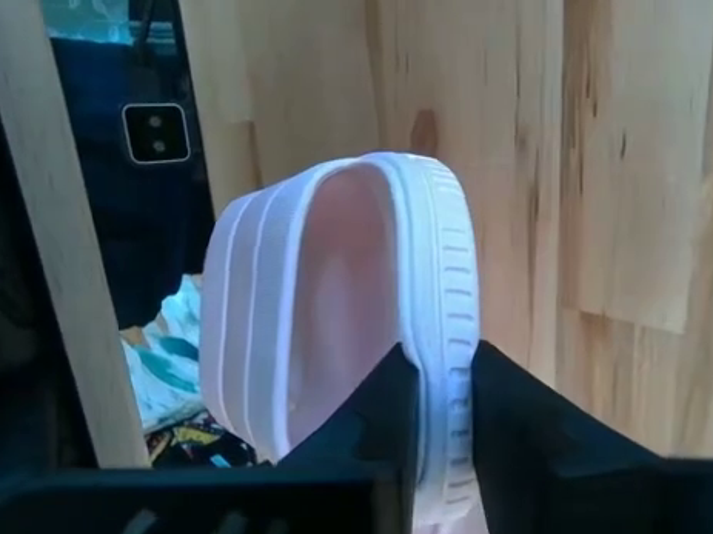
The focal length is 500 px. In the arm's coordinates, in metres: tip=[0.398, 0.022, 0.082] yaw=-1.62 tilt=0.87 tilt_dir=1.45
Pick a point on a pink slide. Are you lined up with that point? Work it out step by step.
Pink slide: at (314, 228)
Going straight down, the gripper lands at: (635, 283)
Gap right in the image ≈ -0.052 m
Gap up in the image ≈ 0.021 m
Image right, in the arm's axes = (cos(yaw), sin(yaw)) = (cos(-1.62), sin(-1.62)) = (-0.049, -0.999)
Image up, in the arm's axes = (-sin(yaw), cos(yaw)) = (0.999, -0.049)
Move = gap right × image right + gap up × image up = -0.052 × (-0.049, -0.999) + 0.021 × (0.999, -0.049) = (0.024, 0.051) m
New position = tip + move = (0.398, 0.022) + (0.024, 0.051) = (0.422, 0.073) m
Length of the move = √(0.024² + 0.051²) = 0.056 m
Lined up (within 0.02 m)? 0.056 ≥ 0.02, so no
